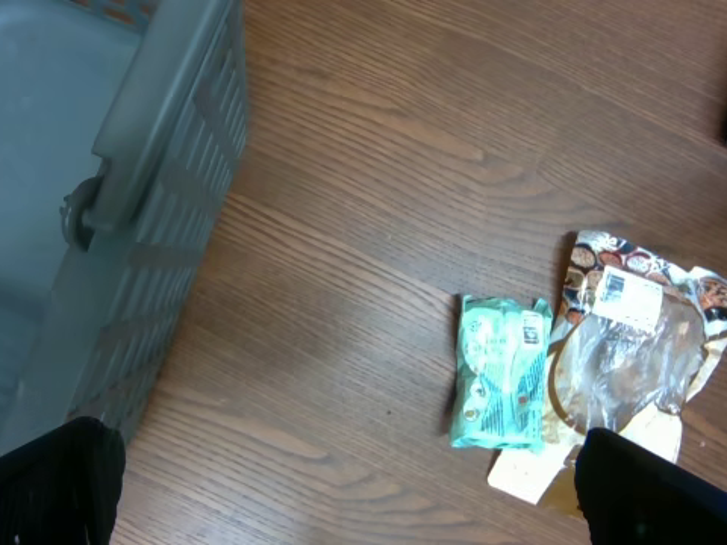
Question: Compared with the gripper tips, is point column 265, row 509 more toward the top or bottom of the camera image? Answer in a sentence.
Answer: Point column 265, row 509 is nearer the bottom of the camera image than the gripper tips.

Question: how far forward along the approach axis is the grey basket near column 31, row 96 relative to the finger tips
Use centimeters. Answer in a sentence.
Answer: The fingertips would draw even with the grey basket near column 31, row 96 after a forward move of 33.2 centimeters.

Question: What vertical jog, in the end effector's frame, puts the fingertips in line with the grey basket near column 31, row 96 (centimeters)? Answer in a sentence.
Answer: The up/down move of the end effector in its own frame that lines it up with the grey basket near column 31, row 96 is 3.0 centimeters up.

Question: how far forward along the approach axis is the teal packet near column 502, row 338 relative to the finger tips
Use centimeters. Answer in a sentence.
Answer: The fingertips would draw even with the teal packet near column 502, row 338 after a forward move of 25.7 centimeters.

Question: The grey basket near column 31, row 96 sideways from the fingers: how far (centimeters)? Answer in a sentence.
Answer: Relative to the jaws, the side-to-side position of the grey basket near column 31, row 96 is 24.5 centimeters to the left.

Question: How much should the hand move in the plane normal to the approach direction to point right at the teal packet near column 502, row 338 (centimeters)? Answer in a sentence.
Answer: The sideways and vertical offset from the gripper's axis to the teal packet near column 502, row 338 is 12.5 centimeters to the right and 14.5 centimeters down.

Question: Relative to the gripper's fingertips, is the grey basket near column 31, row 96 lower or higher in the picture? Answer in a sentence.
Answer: The grey basket near column 31, row 96 is higher in the picture.

